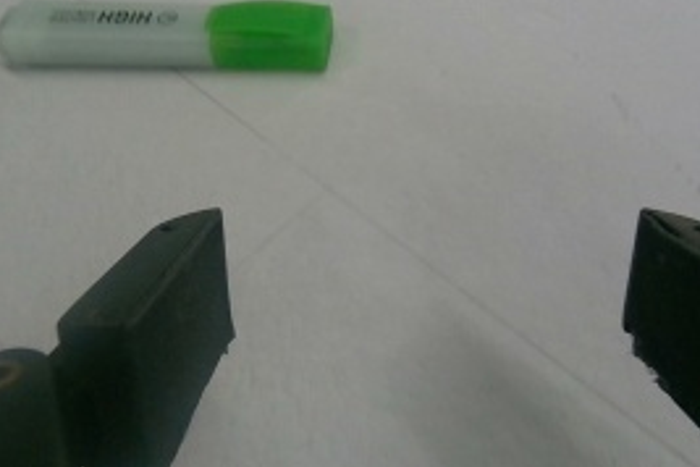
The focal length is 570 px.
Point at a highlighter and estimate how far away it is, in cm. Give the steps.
Pixel: (166, 38)
Edge pixels: (162, 6), (162, 69)
Span in the image = 69 - 6 = 63 px
True span: about 2.2 cm
Depth = focal length * true span / span in the image = 570 * 2.2 / 63 = 19.9 cm
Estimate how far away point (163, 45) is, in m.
0.195
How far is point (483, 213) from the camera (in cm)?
16.5
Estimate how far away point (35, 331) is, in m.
0.151
